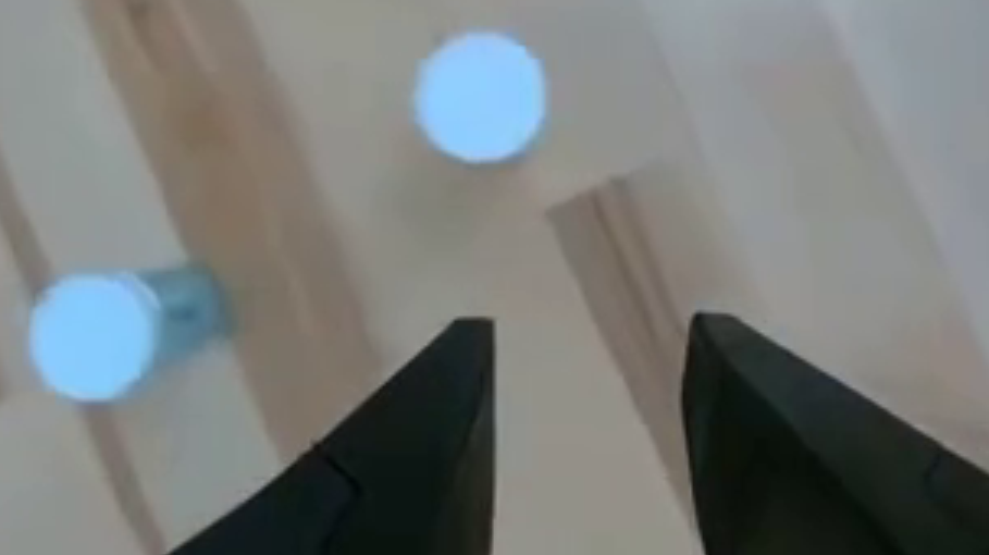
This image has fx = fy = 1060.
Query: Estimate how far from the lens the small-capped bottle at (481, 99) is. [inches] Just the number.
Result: 8.5
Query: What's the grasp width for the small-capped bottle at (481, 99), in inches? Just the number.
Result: 1.0
